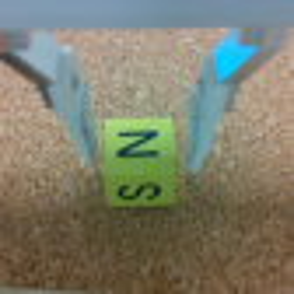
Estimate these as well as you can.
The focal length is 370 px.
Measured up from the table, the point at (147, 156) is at 3.4 centimetres.
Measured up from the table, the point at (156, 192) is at 1.8 centimetres.
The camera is 17.6 centimetres above the table.
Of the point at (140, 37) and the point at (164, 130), the point at (140, 37) is lower.
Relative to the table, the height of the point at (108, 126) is 3.5 centimetres.
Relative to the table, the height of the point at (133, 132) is 3.5 centimetres.
